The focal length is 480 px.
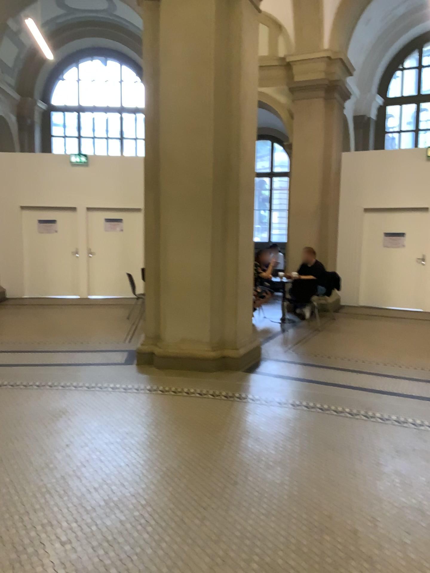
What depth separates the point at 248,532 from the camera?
2.43 m

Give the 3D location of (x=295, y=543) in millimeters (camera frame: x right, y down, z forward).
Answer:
(389, 1266, 2344)

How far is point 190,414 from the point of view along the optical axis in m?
3.95

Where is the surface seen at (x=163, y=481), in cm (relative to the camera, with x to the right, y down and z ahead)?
(-32, 119, 290)

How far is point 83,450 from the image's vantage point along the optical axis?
10.8 feet

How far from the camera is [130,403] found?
13.7ft

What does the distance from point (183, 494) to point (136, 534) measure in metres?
0.43

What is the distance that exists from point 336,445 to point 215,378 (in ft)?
5.74

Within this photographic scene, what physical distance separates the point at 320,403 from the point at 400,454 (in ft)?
3.37

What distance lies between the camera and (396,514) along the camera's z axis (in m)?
2.59

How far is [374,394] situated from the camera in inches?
178

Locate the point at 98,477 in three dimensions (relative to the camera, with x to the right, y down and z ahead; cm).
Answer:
(-72, 118, 294)

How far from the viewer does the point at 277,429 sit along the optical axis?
368 cm

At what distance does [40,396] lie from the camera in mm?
4320

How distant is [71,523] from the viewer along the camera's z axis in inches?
97.4
